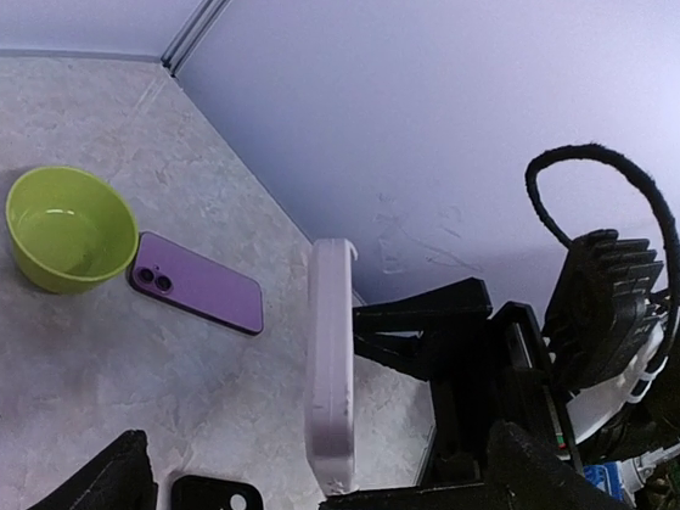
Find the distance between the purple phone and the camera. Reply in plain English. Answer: The photo places the purple phone at a depth of 15.4 in.
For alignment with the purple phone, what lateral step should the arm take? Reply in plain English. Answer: I need to move sideways to line up with the purple phone, and the move is 5.4 in left.
